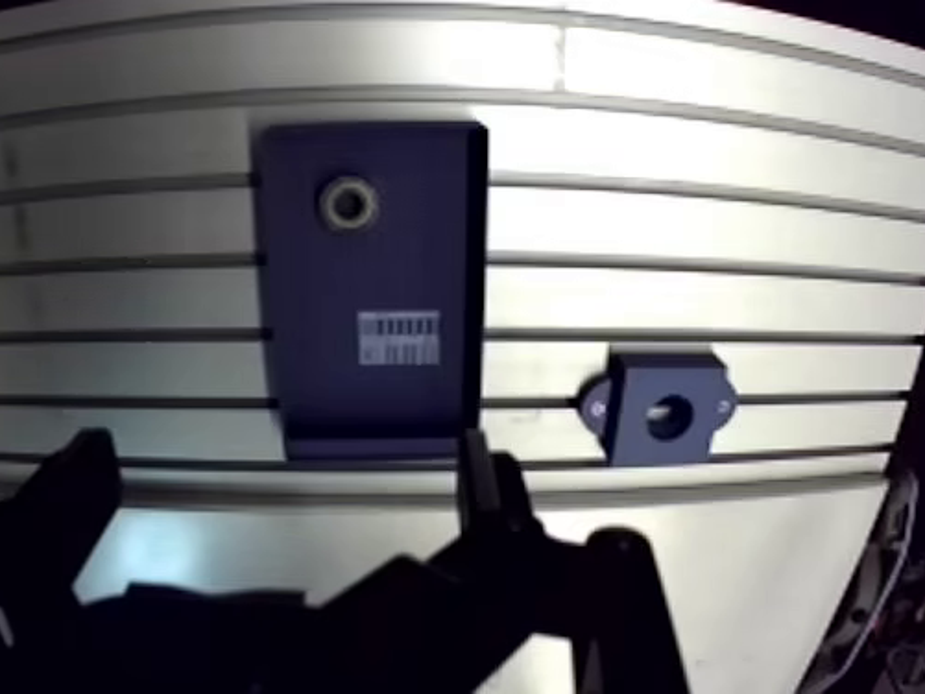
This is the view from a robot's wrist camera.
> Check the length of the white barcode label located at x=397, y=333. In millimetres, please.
50 millimetres
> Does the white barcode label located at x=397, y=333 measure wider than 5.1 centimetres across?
No
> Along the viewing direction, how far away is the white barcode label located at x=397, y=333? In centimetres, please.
44.3 centimetres
